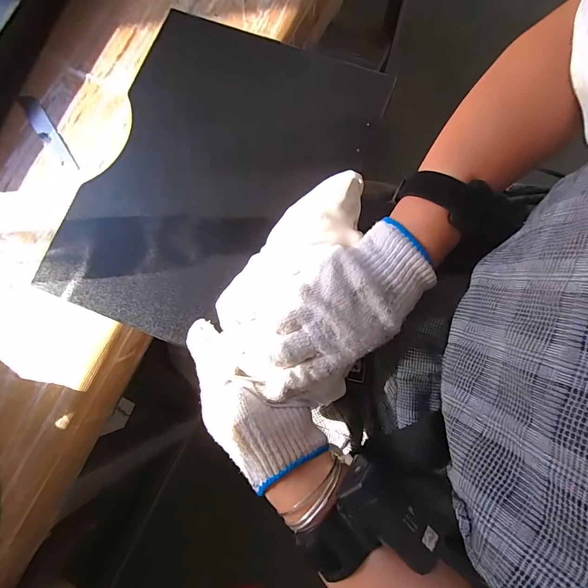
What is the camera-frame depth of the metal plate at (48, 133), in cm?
35.5
